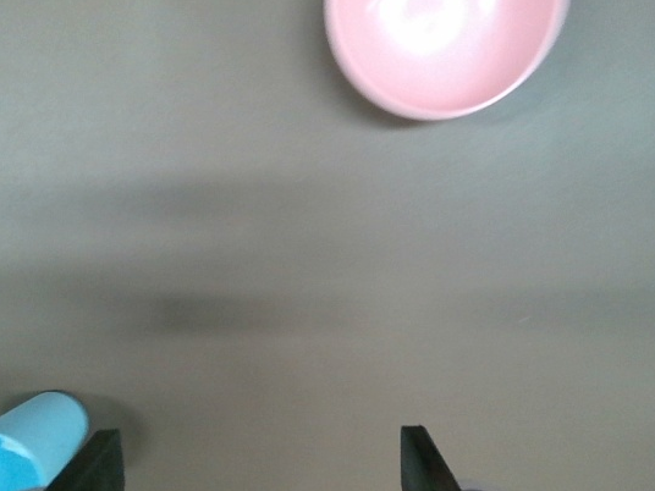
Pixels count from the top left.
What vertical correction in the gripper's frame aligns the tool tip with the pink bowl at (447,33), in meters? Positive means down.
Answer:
-0.193
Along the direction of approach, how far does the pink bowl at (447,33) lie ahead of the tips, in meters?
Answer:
0.171
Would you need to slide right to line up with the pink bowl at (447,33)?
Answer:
yes
